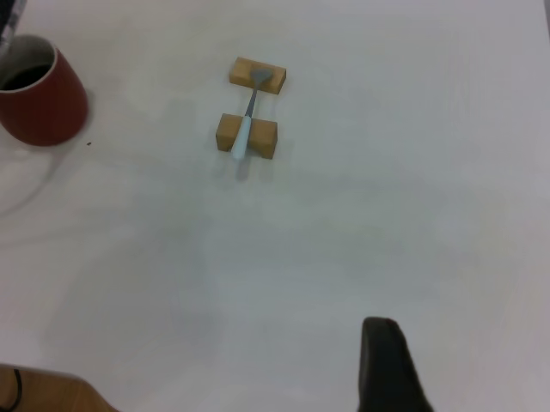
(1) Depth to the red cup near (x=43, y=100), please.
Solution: About 511mm.
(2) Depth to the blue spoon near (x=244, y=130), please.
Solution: About 528mm.
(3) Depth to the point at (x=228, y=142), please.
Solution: About 544mm.
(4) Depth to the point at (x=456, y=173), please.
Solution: About 541mm.
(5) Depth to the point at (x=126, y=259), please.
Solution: About 496mm.
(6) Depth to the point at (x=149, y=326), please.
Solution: About 461mm.
